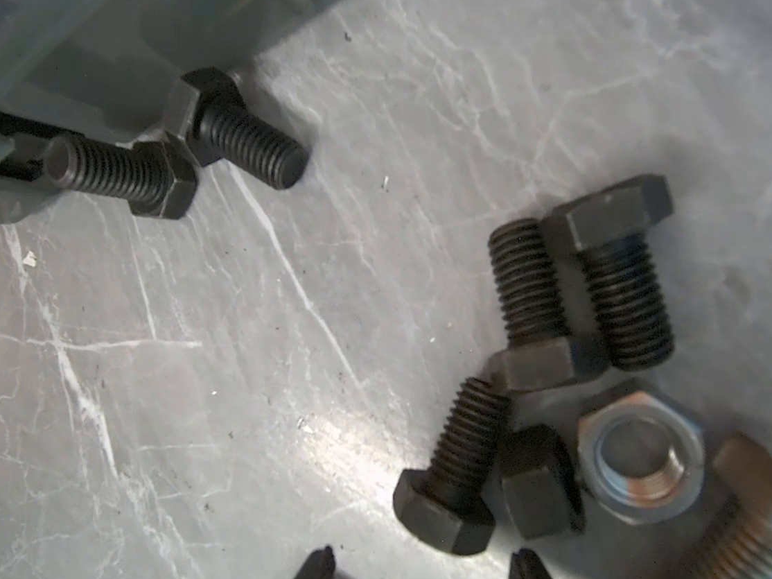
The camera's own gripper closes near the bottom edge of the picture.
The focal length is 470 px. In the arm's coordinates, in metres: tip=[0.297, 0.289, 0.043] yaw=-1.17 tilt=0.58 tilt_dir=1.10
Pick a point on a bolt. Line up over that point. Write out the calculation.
Bolt: at (439, 503)
Where the gripper would land: (430, 554)
Error right in the picture ≈ 0.001 m
Error up in the picture ≈ 0.010 m
Picture right, in the arm's axes = (cos(yaw), sin(yaw)) = (cos(-1.17), sin(-1.17)) = (0.390, -0.921)
Picture up, in the arm's axes = (-sin(yaw), cos(yaw)) = (0.921, 0.390)
Move = error right × picture right + error up × picture up = 0.001 × (0.390, -0.921) + 0.010 × (0.921, 0.390) = (0.010, 0.003) m
Goal = tip + move = (0.297, 0.289) + (0.010, 0.003) = (0.307, 0.292) m
Length of the move = √(0.010² + 0.003²) = 0.010 m
Lined up before the move (within 0.02 m)? 0.010 < 0.02, so yes
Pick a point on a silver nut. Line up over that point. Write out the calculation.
Silver nut: at (642, 443)
Where the gripper would land: (430, 554)
Error right in the picture ≈ 0.042 m
Error up in the picture ≈ 0.022 m
Picture right, in the arm's axes = (cos(yaw), sin(yaw)) = (cos(-1.17), sin(-1.17)) = (0.390, -0.921)
Picture up, in the arm's axes = (-sin(yaw), cos(yaw)) = (0.921, 0.390)
Move = error right × picture right + error up × picture up = 0.042 × (0.390, -0.921) + 0.022 × (0.921, 0.390) = (0.037, -0.030) m
Goal = tip + move = (0.297, 0.289) + (0.037, -0.030) = (0.334, 0.259) m
Length of the move = √(0.037² + (-0.030)²) = 0.048 m
Lined up before the move (within 0.02 m)? 0.048 ≥ 0.02, so no
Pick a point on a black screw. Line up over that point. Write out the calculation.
Black screw: at (240, 136)
Where the gripper would land: (430, 554)
Error right in the picture ≈ -0.056 m
Error up in the picture ≈ 0.092 m
Picture right, in the arm's axes = (cos(yaw), sin(yaw)) = (cos(-1.17), sin(-1.17)) = (0.390, -0.921)
Picture up, in the arm's axes = (-sin(yaw), cos(yaw)) = (0.921, 0.390)
Move = error right × picture right + error up × picture up = -0.056 × (0.390, -0.921) + 0.092 × (0.921, 0.390) = (0.063, 0.087) m
Goal = tip + move = (0.297, 0.289) + (0.063, 0.087) = (0.360, 0.376) m
Length of the move = √(0.063² + 0.087²) = 0.107 m
Lined up before the move (within 0.02 m)? 0.107 ≥ 0.02, so no
